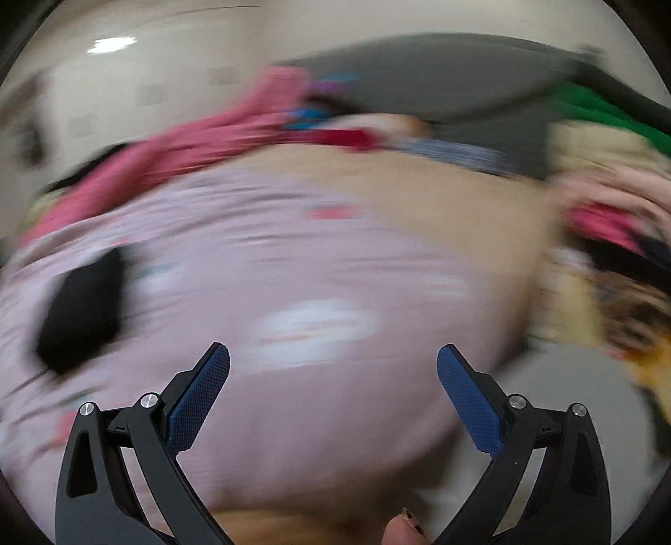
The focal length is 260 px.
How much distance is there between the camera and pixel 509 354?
0.203 meters

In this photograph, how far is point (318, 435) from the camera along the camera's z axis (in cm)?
15.3

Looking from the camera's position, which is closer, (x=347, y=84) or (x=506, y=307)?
(x=506, y=307)

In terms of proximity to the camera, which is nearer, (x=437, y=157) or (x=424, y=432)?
(x=424, y=432)

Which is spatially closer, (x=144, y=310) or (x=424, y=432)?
(x=424, y=432)

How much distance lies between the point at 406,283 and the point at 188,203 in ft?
1.812

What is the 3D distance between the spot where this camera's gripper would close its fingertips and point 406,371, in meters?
0.092

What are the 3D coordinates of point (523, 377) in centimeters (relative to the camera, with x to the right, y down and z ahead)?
(18.3, 9.9, 18.4)

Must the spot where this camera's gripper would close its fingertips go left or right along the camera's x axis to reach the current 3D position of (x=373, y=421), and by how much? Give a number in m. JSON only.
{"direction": "right", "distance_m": 0.027}

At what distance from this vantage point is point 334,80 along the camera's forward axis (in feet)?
3.399

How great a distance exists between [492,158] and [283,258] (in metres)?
0.860

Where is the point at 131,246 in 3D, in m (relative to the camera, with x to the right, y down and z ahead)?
(-0.410, -0.059, 0.404)

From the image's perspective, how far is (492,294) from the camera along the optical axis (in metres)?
0.249

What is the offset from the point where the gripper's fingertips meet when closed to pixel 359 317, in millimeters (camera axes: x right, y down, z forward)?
(23, 3, 109)

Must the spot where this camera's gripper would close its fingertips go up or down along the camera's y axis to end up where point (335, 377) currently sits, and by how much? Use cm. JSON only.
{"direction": "down", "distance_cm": 4.3}

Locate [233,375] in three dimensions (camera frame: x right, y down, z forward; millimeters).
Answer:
(-81, 81, 188)

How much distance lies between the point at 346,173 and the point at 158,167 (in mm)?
790

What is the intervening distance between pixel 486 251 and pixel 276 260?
291 mm

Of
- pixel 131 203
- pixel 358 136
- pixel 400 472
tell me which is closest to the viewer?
pixel 400 472

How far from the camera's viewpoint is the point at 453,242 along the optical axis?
13.34 inches

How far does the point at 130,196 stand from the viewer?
0.734 metres

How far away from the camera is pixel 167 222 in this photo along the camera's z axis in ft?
1.549

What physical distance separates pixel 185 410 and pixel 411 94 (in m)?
1.280

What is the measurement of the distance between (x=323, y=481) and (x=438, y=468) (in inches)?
3.22

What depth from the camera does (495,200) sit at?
483 mm

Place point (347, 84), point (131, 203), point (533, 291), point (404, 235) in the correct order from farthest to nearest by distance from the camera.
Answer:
point (347, 84)
point (131, 203)
point (404, 235)
point (533, 291)

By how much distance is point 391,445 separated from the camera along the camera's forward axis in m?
0.146
